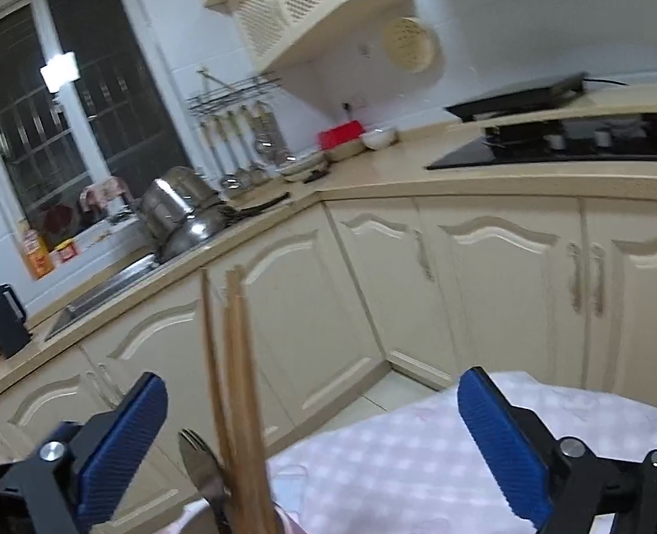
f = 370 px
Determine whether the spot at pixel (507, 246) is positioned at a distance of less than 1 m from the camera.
yes
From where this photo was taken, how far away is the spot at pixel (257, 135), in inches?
approximately 62.0 in
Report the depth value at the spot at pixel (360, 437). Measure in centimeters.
approximately 32.0 cm
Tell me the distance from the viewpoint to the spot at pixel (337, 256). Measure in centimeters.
approximately 121.1 cm
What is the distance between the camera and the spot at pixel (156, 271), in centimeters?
approximately 98.2 cm
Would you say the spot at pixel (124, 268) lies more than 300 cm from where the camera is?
no
